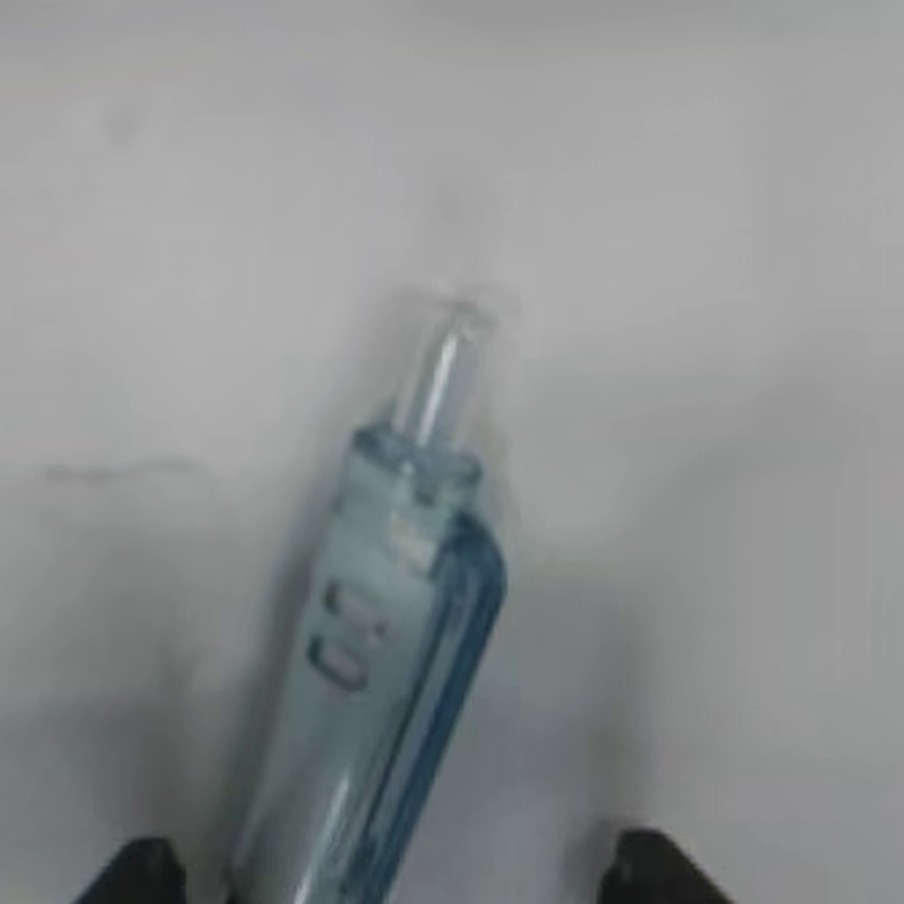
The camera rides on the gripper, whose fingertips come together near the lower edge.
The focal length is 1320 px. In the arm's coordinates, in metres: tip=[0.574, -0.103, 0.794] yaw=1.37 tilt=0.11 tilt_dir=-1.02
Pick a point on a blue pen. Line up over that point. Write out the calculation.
Blue pen: at (368, 732)
Going straight down, the gripper lands at: (384, 874)
Gap right in the image: about -0.001 m
Gap up in the image: about 0.018 m
Image right, in the arm's axes = (cos(yaw), sin(yaw)) = (cos(1.37), sin(1.37)) = (0.199, 0.980)
Image up, in the arm's axes = (-sin(yaw), cos(yaw)) = (-0.980, 0.199)
Move = gap right * image right + gap up * image up = -0.001 * (0.199, 0.980) + 0.018 * (-0.980, 0.199) = (-0.018, 0.003) m
New position = tip + move = (0.574, -0.103) + (-0.018, 0.003) = (0.556, -0.100) m
Distance to move = sqrt((-0.018)^2 + 0.003^2) = 0.018 m
Lined up already (within 0.02 m)? 0.018 < 0.02, so yes
